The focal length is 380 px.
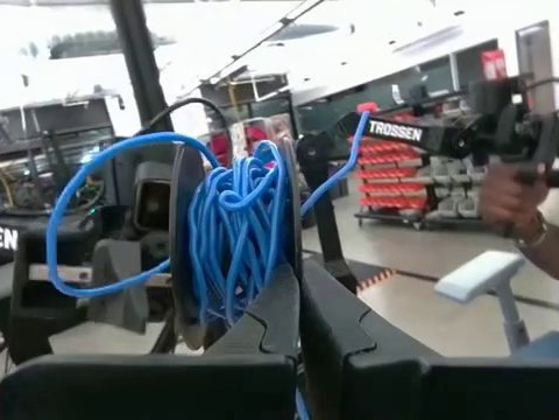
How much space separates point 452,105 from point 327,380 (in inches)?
140.82

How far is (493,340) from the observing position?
6.177 ft

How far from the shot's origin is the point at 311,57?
5512 mm

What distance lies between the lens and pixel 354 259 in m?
3.30

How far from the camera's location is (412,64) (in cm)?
511.5

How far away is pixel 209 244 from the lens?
12.1 centimetres

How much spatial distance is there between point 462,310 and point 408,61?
3979 mm

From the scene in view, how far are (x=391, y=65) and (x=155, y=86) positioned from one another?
532.9cm

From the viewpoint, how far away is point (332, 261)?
727 mm

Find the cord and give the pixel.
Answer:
(238, 228)

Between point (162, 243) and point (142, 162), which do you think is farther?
point (142, 162)

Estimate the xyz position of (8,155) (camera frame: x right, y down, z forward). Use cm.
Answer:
(-312.3, -62.6, 420.3)

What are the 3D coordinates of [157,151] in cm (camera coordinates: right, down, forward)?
(-10.8, -5.2, 33.1)

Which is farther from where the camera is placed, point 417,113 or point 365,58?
point 365,58

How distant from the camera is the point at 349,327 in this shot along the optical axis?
67 mm

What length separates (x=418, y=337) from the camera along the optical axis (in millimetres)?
2026

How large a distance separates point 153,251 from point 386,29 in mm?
5715

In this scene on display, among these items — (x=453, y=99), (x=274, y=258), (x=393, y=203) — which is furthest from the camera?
(x=393, y=203)
